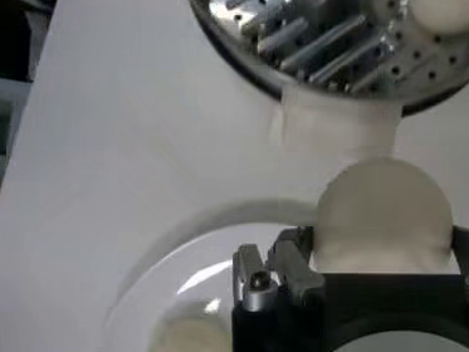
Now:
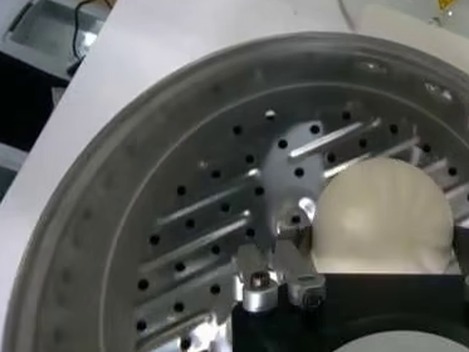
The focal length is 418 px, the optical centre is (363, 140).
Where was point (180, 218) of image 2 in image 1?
out of view
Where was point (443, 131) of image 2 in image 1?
out of view
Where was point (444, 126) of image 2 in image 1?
out of view
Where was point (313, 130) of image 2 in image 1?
out of view
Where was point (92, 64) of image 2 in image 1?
out of view
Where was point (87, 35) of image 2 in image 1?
out of view
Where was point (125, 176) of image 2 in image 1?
out of view
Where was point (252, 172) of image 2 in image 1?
out of view
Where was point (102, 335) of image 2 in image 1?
out of view
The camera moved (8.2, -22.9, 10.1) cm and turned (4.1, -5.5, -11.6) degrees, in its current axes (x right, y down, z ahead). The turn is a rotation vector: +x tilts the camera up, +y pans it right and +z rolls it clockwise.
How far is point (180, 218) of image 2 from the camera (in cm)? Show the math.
Same point in image 1: out of view, so can't triangulate
Depth by eye ≈ 27.2 cm
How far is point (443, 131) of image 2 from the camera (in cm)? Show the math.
Same point in image 1: out of view, so can't triangulate
Depth by eye ≈ 29.7 cm
